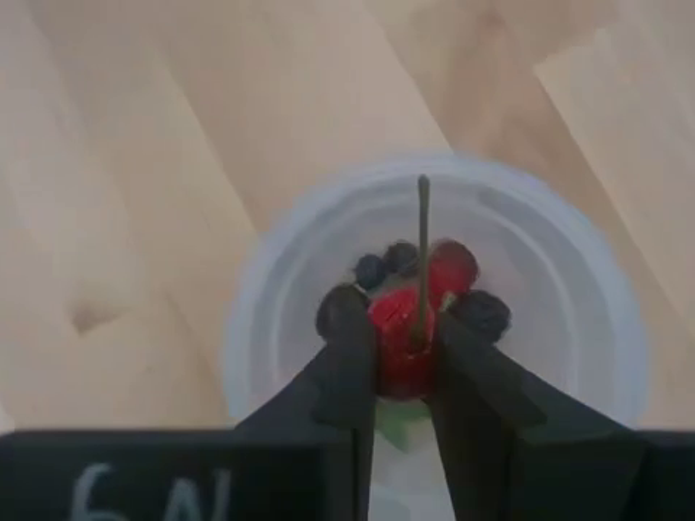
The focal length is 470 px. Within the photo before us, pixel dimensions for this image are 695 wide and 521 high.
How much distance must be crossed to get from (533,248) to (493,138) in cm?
5.0

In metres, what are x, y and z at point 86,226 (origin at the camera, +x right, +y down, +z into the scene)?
(-0.118, -0.015, 0.216)

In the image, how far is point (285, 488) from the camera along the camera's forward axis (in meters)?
0.037

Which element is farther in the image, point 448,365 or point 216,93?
point 216,93

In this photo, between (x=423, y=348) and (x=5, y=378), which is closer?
(x=423, y=348)

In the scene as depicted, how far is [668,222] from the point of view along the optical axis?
193mm

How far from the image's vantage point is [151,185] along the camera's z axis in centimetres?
21.4

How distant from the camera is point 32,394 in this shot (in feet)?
0.703

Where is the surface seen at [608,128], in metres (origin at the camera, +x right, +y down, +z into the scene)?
(0.112, -0.057, 0.197)

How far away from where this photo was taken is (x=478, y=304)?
0.585 feet

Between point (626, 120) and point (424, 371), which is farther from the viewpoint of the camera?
point (626, 120)

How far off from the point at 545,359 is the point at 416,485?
0.076 m

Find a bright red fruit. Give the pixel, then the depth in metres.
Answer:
(400, 336), 0.093 metres

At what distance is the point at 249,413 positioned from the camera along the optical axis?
0.204 m

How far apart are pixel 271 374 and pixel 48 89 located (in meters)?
0.168

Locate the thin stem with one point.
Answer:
[422,238]

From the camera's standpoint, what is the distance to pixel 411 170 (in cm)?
20.3

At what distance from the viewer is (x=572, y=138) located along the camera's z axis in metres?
0.198

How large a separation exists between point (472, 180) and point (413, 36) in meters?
0.069
